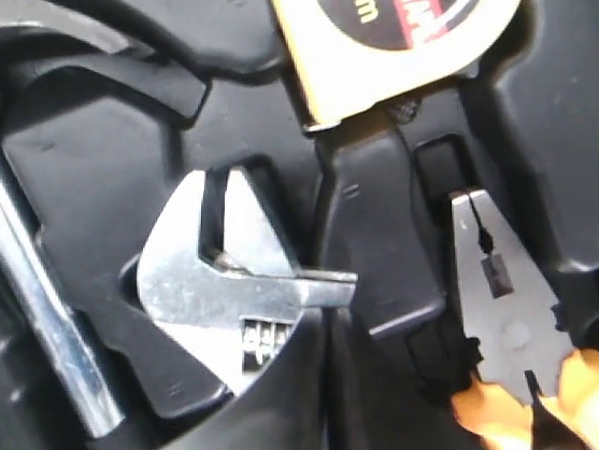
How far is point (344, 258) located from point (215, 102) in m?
0.050

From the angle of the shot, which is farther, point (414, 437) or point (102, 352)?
point (102, 352)

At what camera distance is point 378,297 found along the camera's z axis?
13.9cm

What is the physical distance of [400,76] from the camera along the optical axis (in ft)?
0.392

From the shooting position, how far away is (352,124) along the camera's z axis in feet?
0.434

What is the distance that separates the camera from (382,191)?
13.1cm

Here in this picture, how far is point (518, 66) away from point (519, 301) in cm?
6.4

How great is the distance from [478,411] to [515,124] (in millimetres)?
82

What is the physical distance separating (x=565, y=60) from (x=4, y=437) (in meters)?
0.162

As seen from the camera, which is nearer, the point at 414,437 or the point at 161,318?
the point at 414,437

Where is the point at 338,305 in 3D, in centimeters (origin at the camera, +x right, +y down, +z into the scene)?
(0.9, 1.9, 12.6)

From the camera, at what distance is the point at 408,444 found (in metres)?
0.066

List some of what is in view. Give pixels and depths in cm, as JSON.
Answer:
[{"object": "wrench", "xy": [233, 297], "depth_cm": 13.1}]

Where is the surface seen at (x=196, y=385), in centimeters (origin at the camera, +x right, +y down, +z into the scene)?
(-2.8, 4.3, 14.5)

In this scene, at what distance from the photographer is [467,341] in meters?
0.152

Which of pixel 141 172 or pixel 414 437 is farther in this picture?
pixel 141 172

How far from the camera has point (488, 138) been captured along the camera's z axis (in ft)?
0.449

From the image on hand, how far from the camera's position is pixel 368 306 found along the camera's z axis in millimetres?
139
